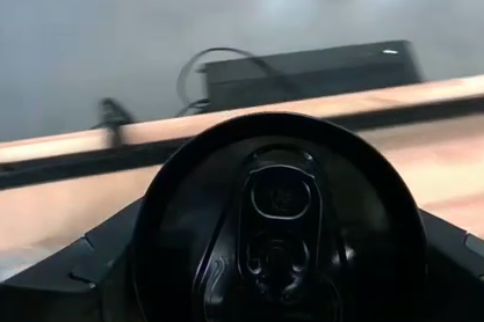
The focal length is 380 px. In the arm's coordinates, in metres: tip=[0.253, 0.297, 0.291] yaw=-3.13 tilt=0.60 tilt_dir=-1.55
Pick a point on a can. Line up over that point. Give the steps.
Can: pixel (280, 239)
Spot straight below the gripper: (264, 207)
Offset right in the image ≈ 0.000 m
Offset up in the image ≈ -0.009 m
Image right, in the arm's axes = (cos(yaw), sin(yaw)) = (cos(-3.13), sin(-3.13)) = (-1.000, -0.012)
Image up, in the arm's axes = (-sin(yaw), cos(yaw)) = (0.012, -1.000)
Move = offset right × image right + offset up × image up = 0.000 × (-1.000, -0.012) + (-0.009) × (0.012, -1.000) = (0.000, 0.009) m
New position = tip + move = (0.253, 0.297) + (0.000, 0.009) = (0.253, 0.306) m
Distance to move = √(0.000² + 0.009²) = 0.009 m
Lined up before moving (within 0.02 m)? 0.009 < 0.02, so yes
